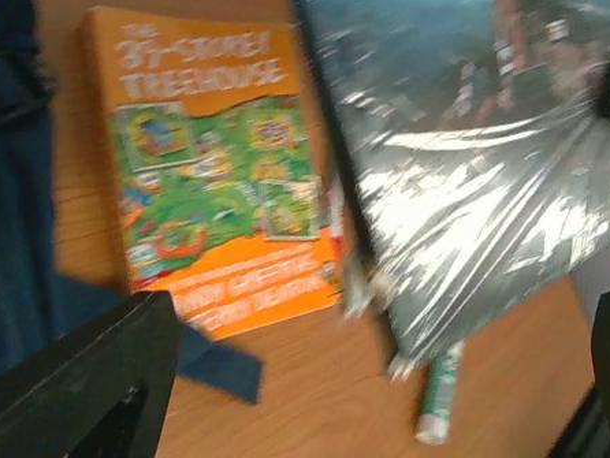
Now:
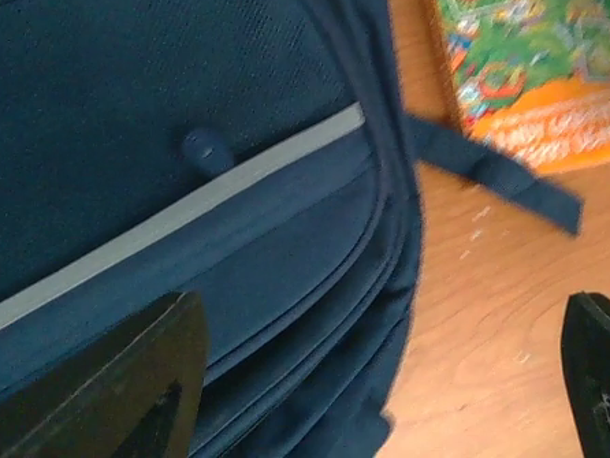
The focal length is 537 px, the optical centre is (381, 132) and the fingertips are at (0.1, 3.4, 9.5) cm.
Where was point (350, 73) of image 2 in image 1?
out of view
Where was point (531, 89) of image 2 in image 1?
[212, 247]
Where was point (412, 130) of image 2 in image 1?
[68, 296]
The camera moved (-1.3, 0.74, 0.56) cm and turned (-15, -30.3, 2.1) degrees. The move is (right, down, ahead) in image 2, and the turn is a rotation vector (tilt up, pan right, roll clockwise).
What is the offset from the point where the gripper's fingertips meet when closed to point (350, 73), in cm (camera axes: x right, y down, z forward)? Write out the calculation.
Same point in image 1: out of view, so can't triangulate
Depth ≈ 23.0 cm
Right of the camera = (x - centre x) × depth / focal length = (350 - 381) × 23.0 / 537 = -1.3 cm
Down from the camera = (y - centre y) × depth / focal length = (73 - 132) × 23.0 / 537 = -2.5 cm
Offset = (right, down, depth) - fingertips = (-1.3, -2.5, 23.0) - (0.1, 3.4, 9.5) = (-1.4, -5.9, 13.5) cm
Would the fingertips close on that exact spot? no
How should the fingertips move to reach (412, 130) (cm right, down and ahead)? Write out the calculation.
Same point in image 1: (68, 296)
Lens distortion: small, but there's too little parallax to triangulate reliably
Depth ≈ 29.2 cm
Right of the camera = (x - centre x) × depth / focal length = (412 - 381) × 29.2 / 537 = 1.7 cm
Down from the camera = (y - centre y) × depth / focal length = (130 - 132) × 29.2 / 537 = -0.1 cm
Offset = (right, down, depth) - fingertips = (1.7, -0.1, 29.2) - (0.1, 3.4, 9.5) = (1.6, -3.5, 19.7) cm
Would the fingertips close on that exact spot? no
